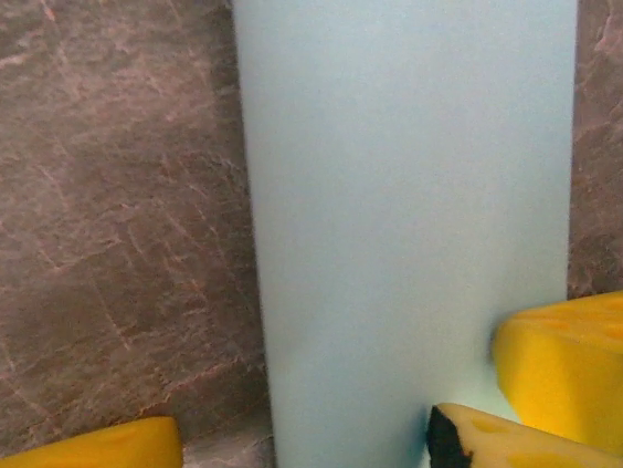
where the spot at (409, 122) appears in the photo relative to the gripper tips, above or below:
above
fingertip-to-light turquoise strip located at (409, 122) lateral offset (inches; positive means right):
0.9
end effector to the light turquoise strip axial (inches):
1.2
